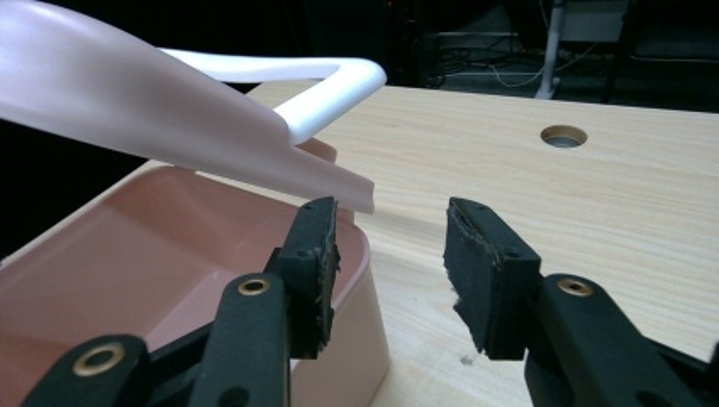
Is the spot at (592, 105) more remote from the camera than the spot at (489, 48)? Reply YES or NO.
Answer: NO
From the camera's point of view, which is nearer: the spot at (589, 66) or the spot at (402, 273)?
Answer: spot at (402, 273)
What's the spatial distance between the spot at (589, 66) and the spot at (134, 268)? [cm] Digits only.
Answer: 208.8
At what distance from the camera does the spot at (134, 268) appear? [cm] Digits only.
Answer: 30.0
How far away does the spot at (504, 302) sit from the point where this was shot? [cm] Digits only.
Answer: 7.2
Camera distance of the spot at (604, 256)? [cm] Digits only.
Answer: 30.4
The spot at (604, 256) to the spot at (489, 48), how far? [cm] Digits only.
Answer: 214.6
need distance the spot at (592, 105) to the spot at (504, 302)
[cm] Digits only.
Answer: 50.2
